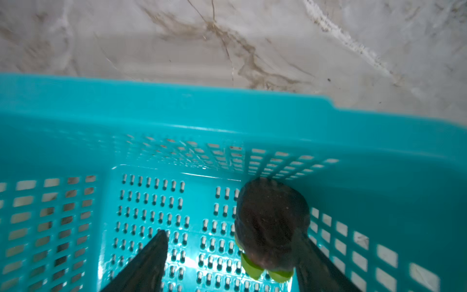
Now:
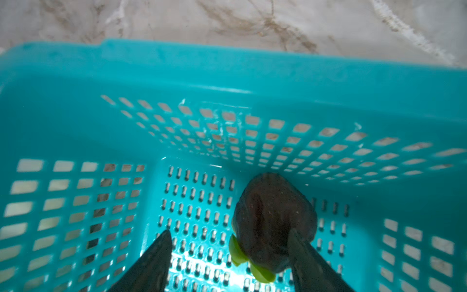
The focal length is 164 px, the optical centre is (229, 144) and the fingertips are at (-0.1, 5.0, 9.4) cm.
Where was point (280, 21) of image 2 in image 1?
[221, 25]
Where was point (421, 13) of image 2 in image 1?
[347, 13]
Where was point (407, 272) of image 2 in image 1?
[338, 248]
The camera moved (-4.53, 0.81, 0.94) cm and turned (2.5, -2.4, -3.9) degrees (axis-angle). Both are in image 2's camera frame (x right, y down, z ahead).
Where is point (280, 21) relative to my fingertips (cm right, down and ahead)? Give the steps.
In image 1: (221, 25)
Lens distortion: small
With the camera's turn undone = (221, 25) rotated by (-2.5, 2.4, 3.9) degrees = (236, 36)
Parallax in x = 236 - 280 = -44 px
Pixels from centre = 236 - 229 = 7 px
Depth = (focal length * move right - pixels from centre * move ahead) / parallax = (164 * (-4.53) - 7 * 0.94) / (-44) = (-742.92 - 6.58) / (-44) = -749.5 / (-44) = 17.0 cm
Right of the camera: about 5.2 cm
Down from the camera: about -12.0 cm
From the fingertips = (right, down, depth) - fingertips = (5.2, -12.0, 17.0) - (-0.1, 5.0, 9.4) = (5.3, -17.0, 7.6) cm
Is that point where the fingertips would close? no
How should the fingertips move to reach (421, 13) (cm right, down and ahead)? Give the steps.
In image 1: (347, 13)
Lens distortion: small
With the camera's turn undone = (347, 13) rotated by (-2.5, 2.4, 3.9) degrees = (362, 29)
Parallax in x = 362 - 421 = -59 px
Pixels from centre = 362 - 229 = 133 px
Depth = (focal length * move right - pixels from centre * move ahead) / parallax = (164 * (-4.53) - 133 * 0.94) / (-59) = (-742.92 - 125.02) / (-59) = -867.94 / (-59) = 14.7 cm
Right of the camera: about 17.2 cm
Down from the camera: about -11.0 cm
From the fingertips = (right, down, depth) - fingertips = (17.2, -11.0, 14.7) - (-0.1, 5.0, 9.4) = (17.3, -16.0, 5.3) cm
Is that point where the fingertips would close? no
